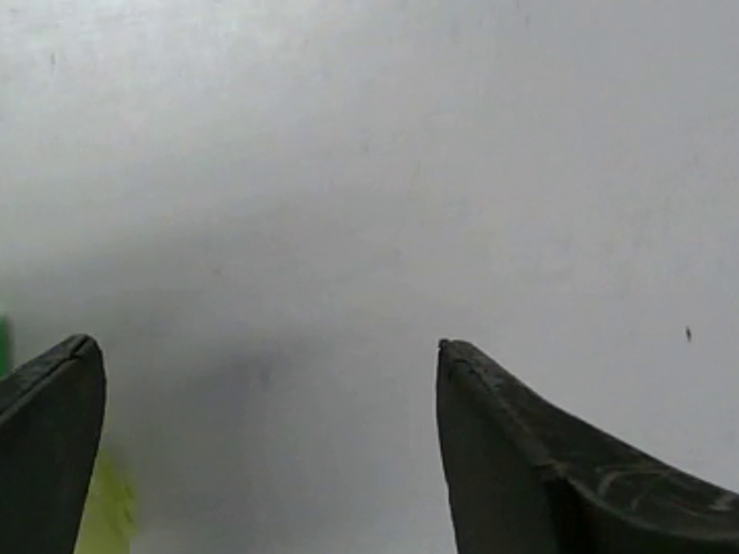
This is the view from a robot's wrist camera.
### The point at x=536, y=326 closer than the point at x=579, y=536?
no

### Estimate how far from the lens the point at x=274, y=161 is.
242 millimetres

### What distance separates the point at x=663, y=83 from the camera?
272 millimetres

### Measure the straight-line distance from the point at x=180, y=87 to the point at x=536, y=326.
139 millimetres

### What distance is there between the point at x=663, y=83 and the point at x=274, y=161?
131 millimetres

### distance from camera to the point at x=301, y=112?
242 millimetres

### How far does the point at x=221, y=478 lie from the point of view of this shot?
258 millimetres

